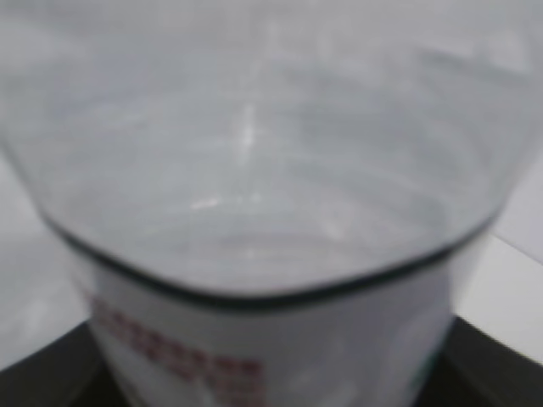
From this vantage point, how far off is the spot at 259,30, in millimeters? Maybe 336 mm.
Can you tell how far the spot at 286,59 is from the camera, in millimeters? About 338 mm.
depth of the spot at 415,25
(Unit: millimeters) 313 mm.
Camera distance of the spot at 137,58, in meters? 0.340 m from the camera.
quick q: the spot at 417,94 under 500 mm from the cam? Yes.
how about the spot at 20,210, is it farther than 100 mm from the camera Yes.
